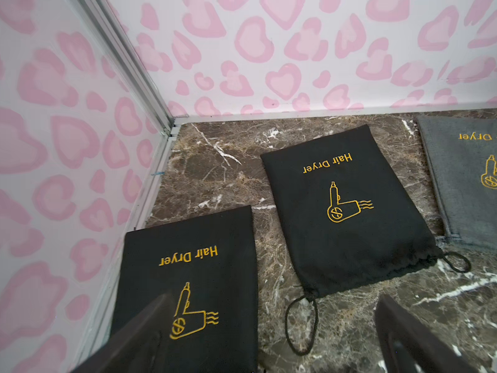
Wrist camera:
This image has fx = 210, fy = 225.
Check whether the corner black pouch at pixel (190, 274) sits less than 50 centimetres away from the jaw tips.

yep

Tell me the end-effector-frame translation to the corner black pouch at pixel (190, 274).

left: 12.1 centimetres; down: 16.2 centimetres; forward: 16.0 centimetres

